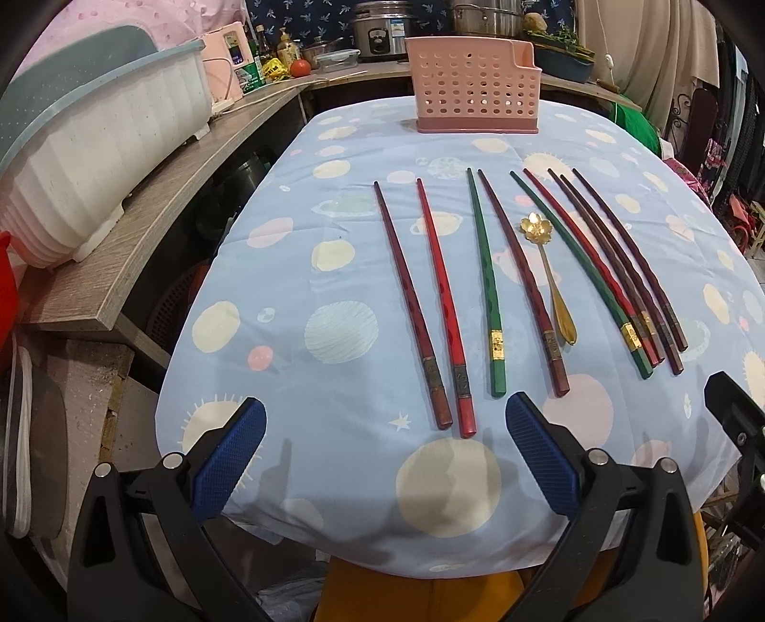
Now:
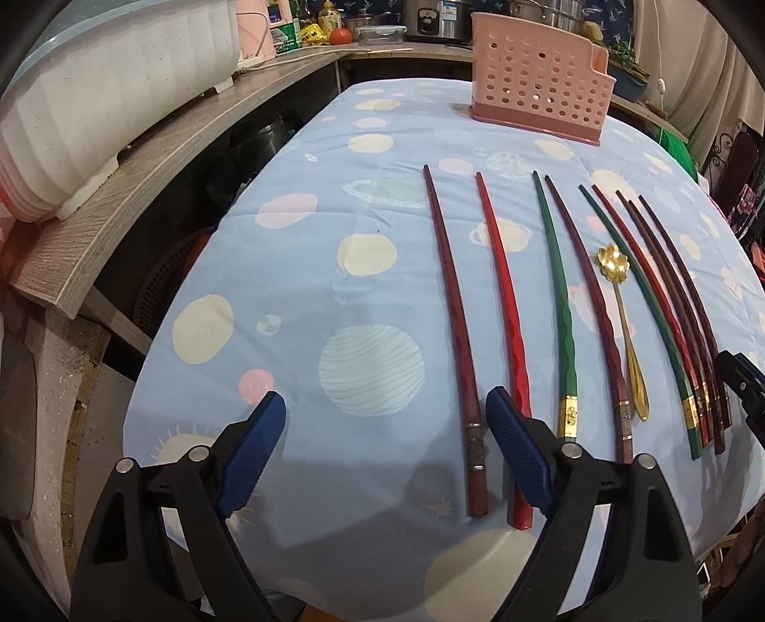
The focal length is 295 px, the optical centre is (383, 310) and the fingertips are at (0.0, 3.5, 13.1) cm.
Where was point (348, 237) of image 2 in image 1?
[318, 245]
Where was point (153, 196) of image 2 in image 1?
[164, 233]
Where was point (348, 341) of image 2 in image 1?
[323, 316]
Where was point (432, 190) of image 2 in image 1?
[381, 199]
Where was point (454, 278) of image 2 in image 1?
[403, 260]
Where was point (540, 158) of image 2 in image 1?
[475, 156]
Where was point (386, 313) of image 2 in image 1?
[349, 293]
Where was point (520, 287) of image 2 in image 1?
[451, 259]
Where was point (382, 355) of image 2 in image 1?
[348, 321]
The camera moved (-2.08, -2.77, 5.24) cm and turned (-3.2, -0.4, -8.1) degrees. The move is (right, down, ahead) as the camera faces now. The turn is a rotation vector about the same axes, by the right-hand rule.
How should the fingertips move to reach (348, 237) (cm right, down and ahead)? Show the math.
Match in image 1: (318, 245)
Lens distortion: small
With the camera's turn undone = (318, 245) rotated by (3.2, 0.4, 8.1) degrees = (330, 219)
Disparity in x = 330 - 348 = -18 px
Pixels from centre = 330 - 383 = -53 px
Depth = (focal length × move right - pixels from centre × move ahead) / disparity = (295 × (-2.08) - (-53) × 5.24) / (-18) = (-613.6 - (-277.72)) / (-18) = -335.88 / (-18) = 18.7 cm
Right of the camera = (x - centre x) × depth / focal length = (348 - 383) × 18.7 / 295 = -2.2 cm
Down from the camera = (y - centre y) × depth / focal length = (237 - 310) × 18.7 / 295 = -4.6 cm
Offset = (right, down, depth) - fingertips = (-2.2, -4.6, 18.7) - (0.0, 3.5, 13.1) = (-2.2, -8.1, 5.6) cm
Between the fingers? no
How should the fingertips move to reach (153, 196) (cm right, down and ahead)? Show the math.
Match in image 1: (164, 233)
Lens distortion: too large to triangulate
Depth ≈ 15.3 cm
Right of the camera ≈ -16.7 cm
Down from the camera ≈ -8.2 cm
Offset = (right, down, depth) - fingertips = (-16.7, -8.2, 15.3) - (0.0, 3.5, 13.1) = (-16.7, -11.7, 2.2) cm
Between the fingers? no
